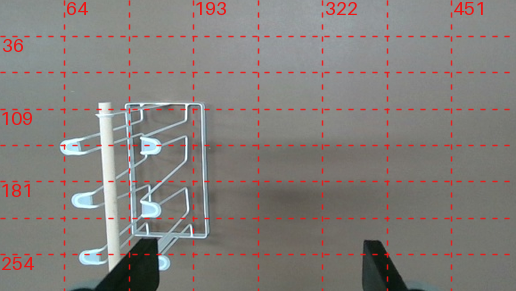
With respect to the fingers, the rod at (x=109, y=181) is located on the left.
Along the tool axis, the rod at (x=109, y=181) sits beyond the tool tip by 22.9 centimeters.
